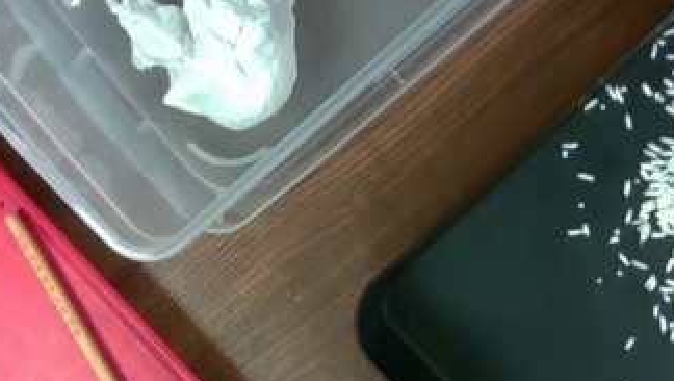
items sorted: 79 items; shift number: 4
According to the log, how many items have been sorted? 79 items have been sorted.
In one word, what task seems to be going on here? Cleaning
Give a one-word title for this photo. Tabletop
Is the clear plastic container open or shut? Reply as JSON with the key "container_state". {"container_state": "open"}
Given 10 centimetres, is point (650, 21) nearer the camera than that? Answer yes or no. no
What distance separates point (539, 136) from the camera in centimetres? Roughly is fine. Don't use digits. thirty-one centimetres
